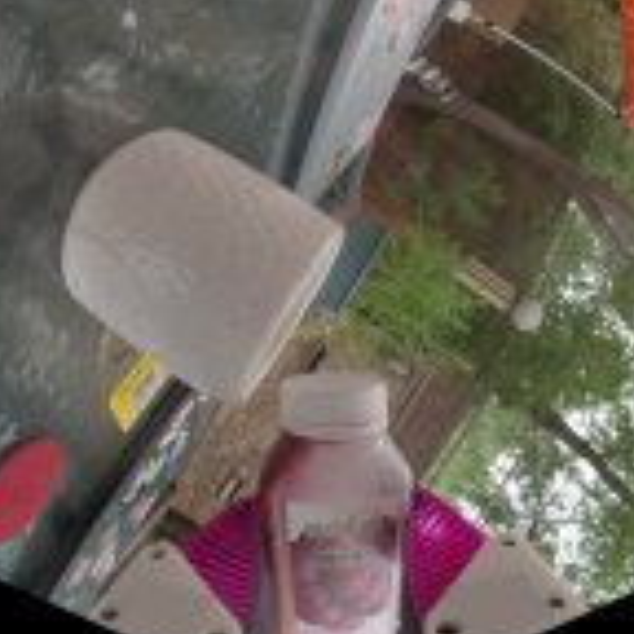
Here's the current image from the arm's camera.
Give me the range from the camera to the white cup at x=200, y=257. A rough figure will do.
0.13 m

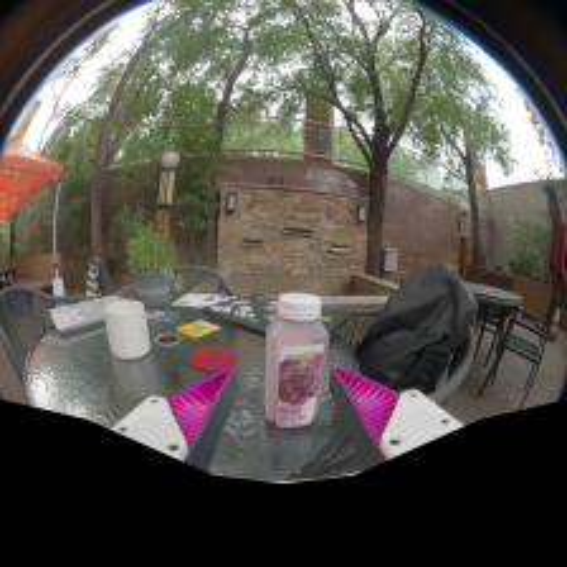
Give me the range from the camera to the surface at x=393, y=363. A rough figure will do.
0.44 m

